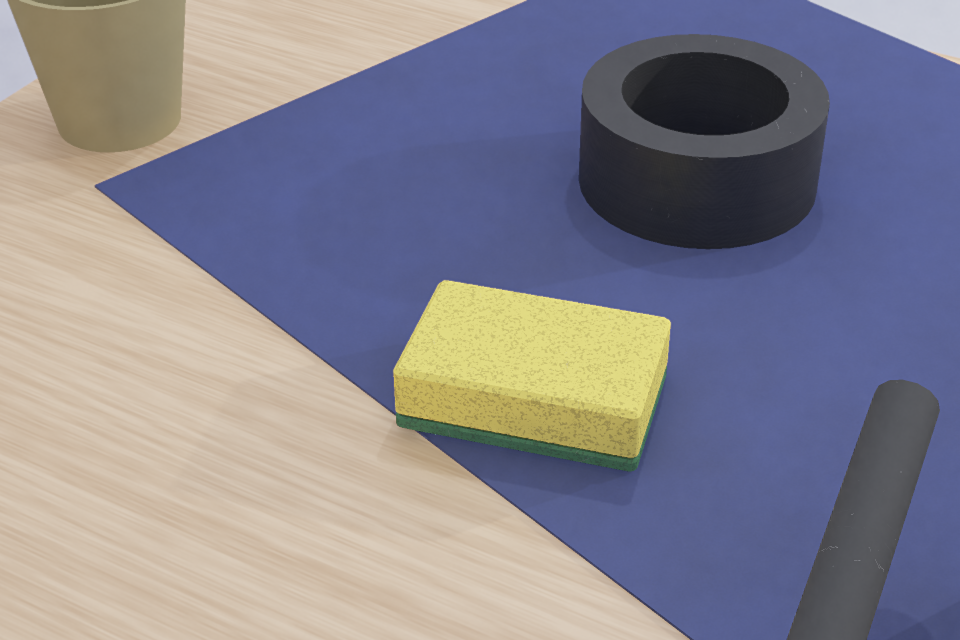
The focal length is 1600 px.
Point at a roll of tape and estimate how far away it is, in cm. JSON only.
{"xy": [701, 171], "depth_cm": 68.9}
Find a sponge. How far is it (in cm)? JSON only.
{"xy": [533, 374], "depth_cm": 59.9}
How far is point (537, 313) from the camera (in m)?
0.629
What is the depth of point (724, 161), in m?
0.685
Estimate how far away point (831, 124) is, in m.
0.797
